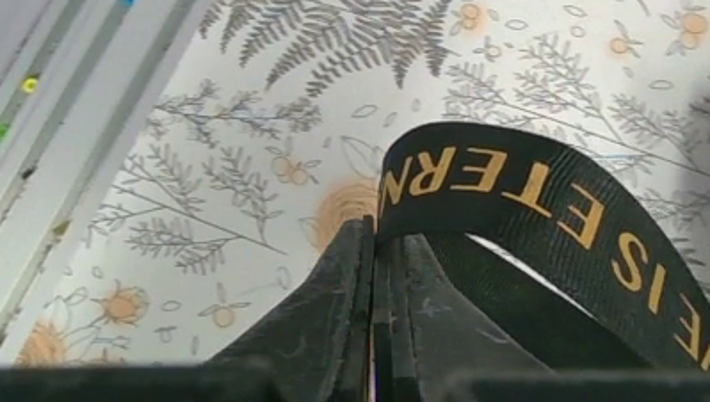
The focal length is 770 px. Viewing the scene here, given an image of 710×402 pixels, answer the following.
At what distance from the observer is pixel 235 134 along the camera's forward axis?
38.4 centimetres

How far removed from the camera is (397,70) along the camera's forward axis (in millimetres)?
385

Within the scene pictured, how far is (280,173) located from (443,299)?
0.286 metres

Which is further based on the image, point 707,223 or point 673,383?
point 707,223

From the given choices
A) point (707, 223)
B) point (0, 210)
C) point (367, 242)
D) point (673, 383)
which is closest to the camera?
point (673, 383)

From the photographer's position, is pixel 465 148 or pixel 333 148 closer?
pixel 465 148

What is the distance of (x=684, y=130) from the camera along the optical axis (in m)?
0.375

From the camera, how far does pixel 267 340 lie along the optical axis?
87 millimetres

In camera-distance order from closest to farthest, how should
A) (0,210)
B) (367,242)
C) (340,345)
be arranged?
(340,345), (367,242), (0,210)

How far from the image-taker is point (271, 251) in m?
0.375

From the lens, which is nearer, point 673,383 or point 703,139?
point 673,383

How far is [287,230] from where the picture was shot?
0.376 meters

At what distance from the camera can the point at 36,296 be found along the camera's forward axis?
1.259ft

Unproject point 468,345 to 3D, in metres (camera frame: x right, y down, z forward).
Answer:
(0.013, 0.016, 0.084)

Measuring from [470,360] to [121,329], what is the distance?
1.051 feet

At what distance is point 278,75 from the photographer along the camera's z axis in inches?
15.24

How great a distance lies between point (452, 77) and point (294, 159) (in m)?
0.090

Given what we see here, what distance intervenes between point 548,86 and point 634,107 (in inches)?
1.75

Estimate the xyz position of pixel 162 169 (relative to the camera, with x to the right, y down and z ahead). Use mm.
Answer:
(-94, -16, 383)

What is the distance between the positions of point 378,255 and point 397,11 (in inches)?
11.42

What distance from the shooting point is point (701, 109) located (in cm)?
37.6

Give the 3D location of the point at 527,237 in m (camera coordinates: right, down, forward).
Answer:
(0.031, 0.006, 0.136)

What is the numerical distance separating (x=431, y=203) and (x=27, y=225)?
0.318 m
